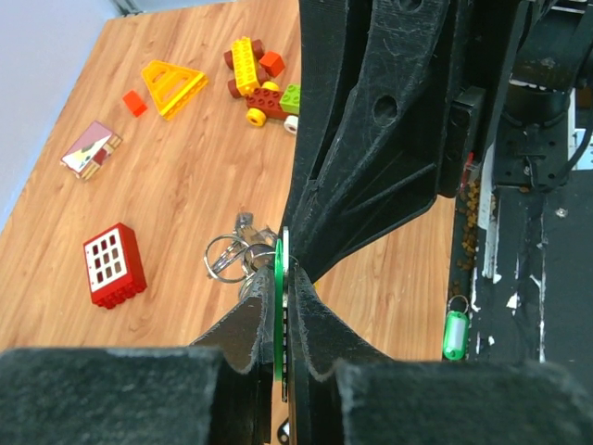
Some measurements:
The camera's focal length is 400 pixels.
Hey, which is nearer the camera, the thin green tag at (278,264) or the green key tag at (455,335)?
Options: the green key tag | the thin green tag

the thin green tag

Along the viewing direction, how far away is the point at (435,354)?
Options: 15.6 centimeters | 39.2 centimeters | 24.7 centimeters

39.2 centimeters

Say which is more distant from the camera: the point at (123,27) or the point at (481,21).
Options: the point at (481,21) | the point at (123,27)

the point at (123,27)

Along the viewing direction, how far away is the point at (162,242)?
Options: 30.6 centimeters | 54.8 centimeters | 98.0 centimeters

54.8 centimeters

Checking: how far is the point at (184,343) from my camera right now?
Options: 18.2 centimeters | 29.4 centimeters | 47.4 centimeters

47.4 centimeters

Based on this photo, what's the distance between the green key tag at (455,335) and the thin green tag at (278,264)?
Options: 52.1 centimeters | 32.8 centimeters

32.8 centimeters

